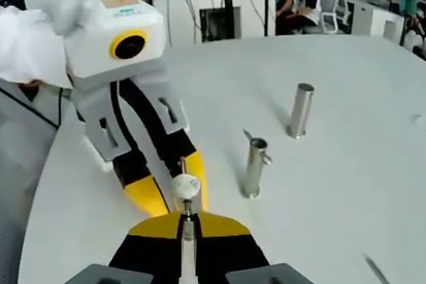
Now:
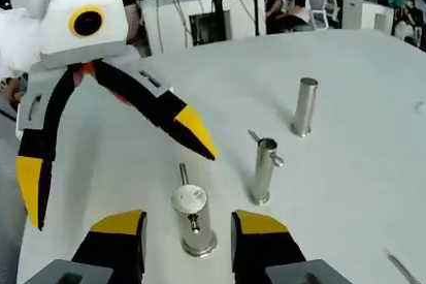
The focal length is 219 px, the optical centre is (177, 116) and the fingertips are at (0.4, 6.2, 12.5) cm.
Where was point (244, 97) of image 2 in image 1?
[245, 97]
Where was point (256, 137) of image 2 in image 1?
[249, 136]
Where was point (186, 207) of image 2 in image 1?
[182, 193]
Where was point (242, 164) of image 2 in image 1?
[236, 159]
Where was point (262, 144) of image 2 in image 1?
[254, 143]
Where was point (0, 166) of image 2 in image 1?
[7, 149]
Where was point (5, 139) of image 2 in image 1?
[12, 123]
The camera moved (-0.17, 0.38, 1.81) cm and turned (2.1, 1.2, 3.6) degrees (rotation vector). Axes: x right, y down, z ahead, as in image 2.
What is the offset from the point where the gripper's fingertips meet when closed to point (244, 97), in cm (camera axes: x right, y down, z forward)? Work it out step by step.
Same point in image 1: (245, 97)
Lens distortion: small
With the camera's turn undone = (245, 97) rotated by (-2.1, -1.2, -3.6) degrees = (239, 101)
Parallax in x = 239 - 244 = -5 px, too small to triangulate
Depth ~ 30.6 cm
Right of the camera ~ 9.7 cm
Down from the camera ~ -2.7 cm
From the fingertips = (right, down, depth) - fingertips = (9.7, -2.7, 30.6) - (0.4, 6.2, 12.5) = (9.3, -8.9, 18.1) cm
Would the fingertips close on that exact spot? no
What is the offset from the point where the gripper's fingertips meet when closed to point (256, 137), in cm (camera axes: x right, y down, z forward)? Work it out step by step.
Same point in image 1: (249, 136)
Lens distortion: too large to triangulate
Depth ~ 14.8 cm
Right of the camera ~ 5.6 cm
Down from the camera ~ 1.5 cm
From the fingertips = (right, down, depth) - fingertips = (5.6, 1.5, 14.8) - (0.4, 6.2, 12.5) = (5.2, -4.7, 2.3) cm
Would the fingertips close on that exact spot? no
